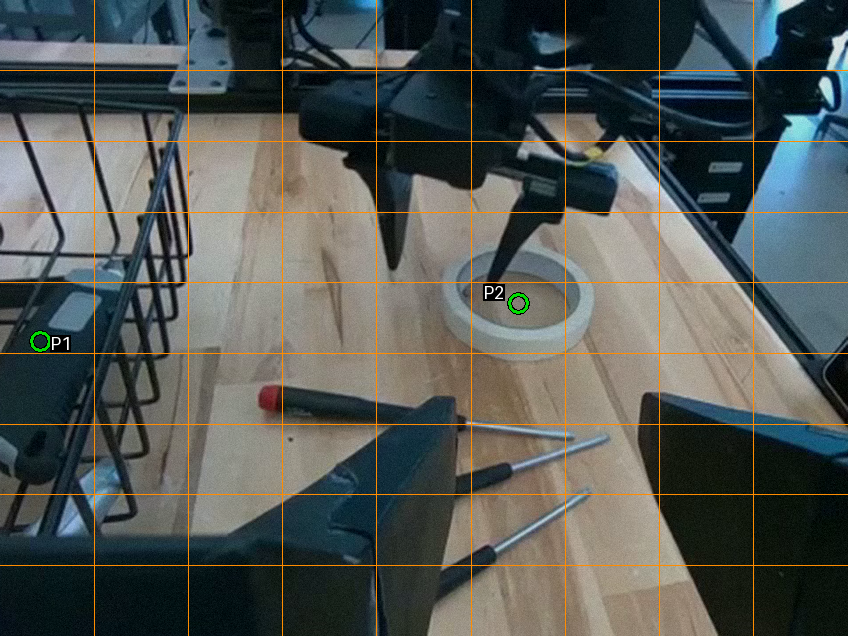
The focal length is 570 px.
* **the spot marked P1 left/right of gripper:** Left.
